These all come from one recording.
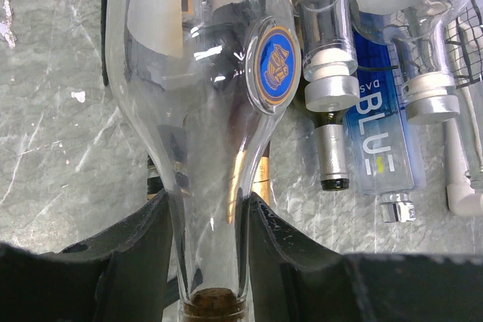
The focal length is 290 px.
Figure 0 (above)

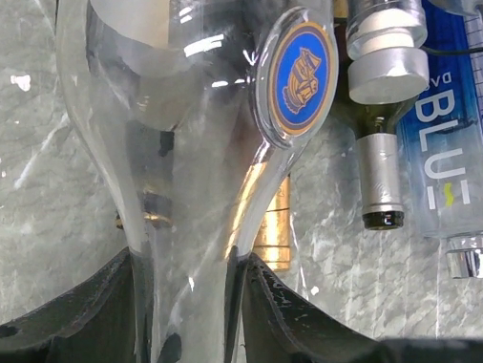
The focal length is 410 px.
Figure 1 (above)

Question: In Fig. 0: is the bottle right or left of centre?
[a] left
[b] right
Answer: [b] right

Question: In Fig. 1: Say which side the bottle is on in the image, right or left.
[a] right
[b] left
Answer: [a] right

